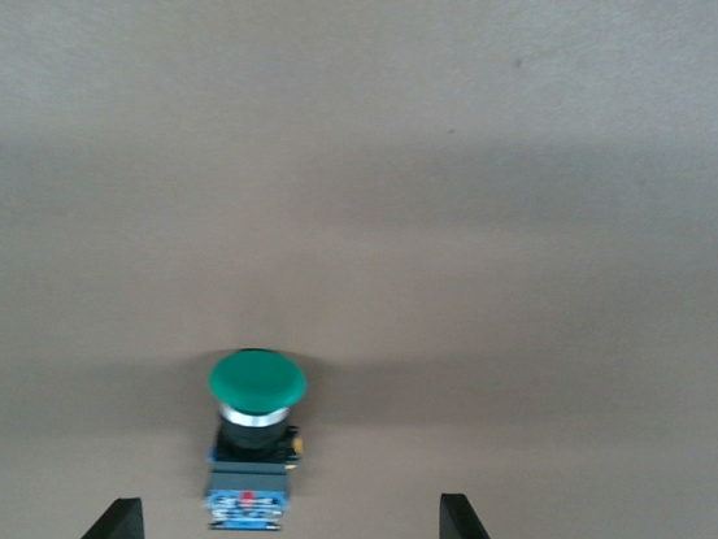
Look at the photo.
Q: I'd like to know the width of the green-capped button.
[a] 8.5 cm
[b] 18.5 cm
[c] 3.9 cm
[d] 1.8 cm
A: [c]
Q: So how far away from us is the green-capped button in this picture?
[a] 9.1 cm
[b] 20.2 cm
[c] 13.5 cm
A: [b]
